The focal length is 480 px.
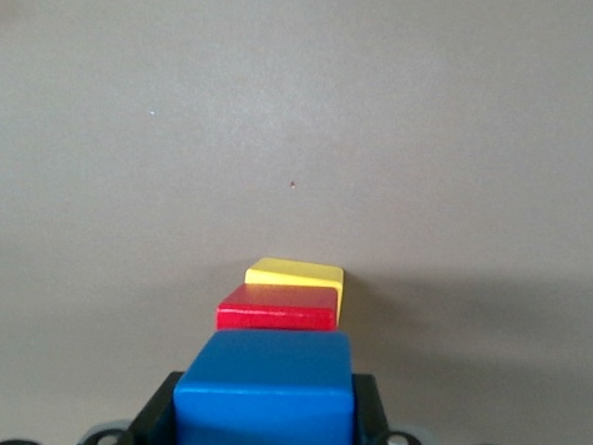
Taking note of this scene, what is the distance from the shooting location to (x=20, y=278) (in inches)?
12.27

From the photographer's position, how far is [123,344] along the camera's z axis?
307 millimetres

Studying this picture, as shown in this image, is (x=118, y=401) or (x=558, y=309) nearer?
(x=558, y=309)

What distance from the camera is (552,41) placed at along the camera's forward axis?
0.267m

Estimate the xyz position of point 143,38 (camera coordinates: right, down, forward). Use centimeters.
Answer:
(-9.2, -11.1, 29.2)

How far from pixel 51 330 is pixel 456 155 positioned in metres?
0.275

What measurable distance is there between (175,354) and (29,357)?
9.8cm

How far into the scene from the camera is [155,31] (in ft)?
0.955

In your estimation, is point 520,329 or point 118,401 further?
point 118,401

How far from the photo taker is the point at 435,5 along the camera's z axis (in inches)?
10.75

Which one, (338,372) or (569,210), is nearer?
(338,372)

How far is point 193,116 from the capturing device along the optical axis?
0.292 m

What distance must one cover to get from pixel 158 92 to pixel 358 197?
0.446 feet

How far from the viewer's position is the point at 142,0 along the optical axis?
0.291 metres

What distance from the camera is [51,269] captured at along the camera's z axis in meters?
0.309

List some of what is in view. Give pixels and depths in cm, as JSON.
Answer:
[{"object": "blue block", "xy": [264, 420], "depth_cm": 13.1}, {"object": "red block", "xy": [277, 309], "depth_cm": 19.5}, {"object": "yellow block", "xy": [295, 272], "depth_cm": 26.0}]

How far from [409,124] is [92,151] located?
0.635 feet

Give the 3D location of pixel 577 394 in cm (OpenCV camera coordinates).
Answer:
(16.7, 10.2, 28.0)
